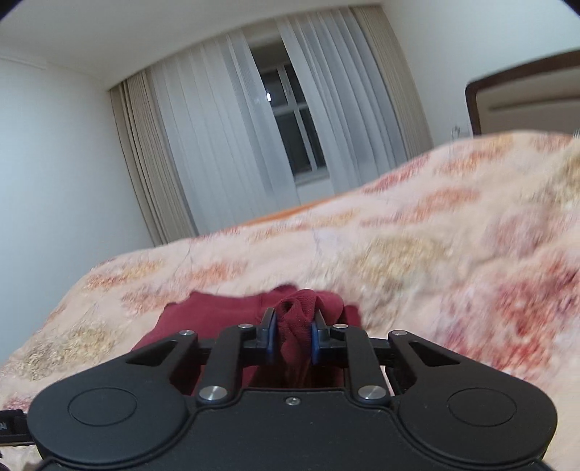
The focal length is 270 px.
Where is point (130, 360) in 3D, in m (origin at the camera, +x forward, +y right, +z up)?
(0.066, -0.049, -0.033)

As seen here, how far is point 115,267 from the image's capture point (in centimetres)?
73.2

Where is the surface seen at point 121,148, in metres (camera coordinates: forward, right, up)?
(2.411, -1.901, 1.111)

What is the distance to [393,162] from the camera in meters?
2.594

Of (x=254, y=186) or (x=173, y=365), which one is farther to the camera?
(x=254, y=186)

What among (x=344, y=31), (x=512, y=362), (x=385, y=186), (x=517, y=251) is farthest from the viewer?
(x=344, y=31)

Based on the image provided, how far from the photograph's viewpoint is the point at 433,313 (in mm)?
232

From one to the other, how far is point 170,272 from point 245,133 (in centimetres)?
226.5

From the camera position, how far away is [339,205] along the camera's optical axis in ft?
2.484

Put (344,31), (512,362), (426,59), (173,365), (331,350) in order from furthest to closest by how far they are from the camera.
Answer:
(344,31), (426,59), (512,362), (331,350), (173,365)

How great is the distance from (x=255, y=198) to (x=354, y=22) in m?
2.293

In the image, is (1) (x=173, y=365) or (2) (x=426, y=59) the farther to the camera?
(2) (x=426, y=59)

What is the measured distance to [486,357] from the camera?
159 millimetres

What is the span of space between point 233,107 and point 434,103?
2009mm

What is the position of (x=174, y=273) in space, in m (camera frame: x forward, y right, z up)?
(0.608, -0.287, -0.059)

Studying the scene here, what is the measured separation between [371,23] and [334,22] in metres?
0.402

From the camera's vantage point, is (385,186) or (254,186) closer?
(385,186)

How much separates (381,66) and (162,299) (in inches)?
114.76

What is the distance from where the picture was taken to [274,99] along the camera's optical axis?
316.1 centimetres

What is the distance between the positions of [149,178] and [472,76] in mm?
3167

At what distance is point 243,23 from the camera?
2.052 m

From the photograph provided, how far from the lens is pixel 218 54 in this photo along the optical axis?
7.397 feet

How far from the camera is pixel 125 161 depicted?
2.477 m
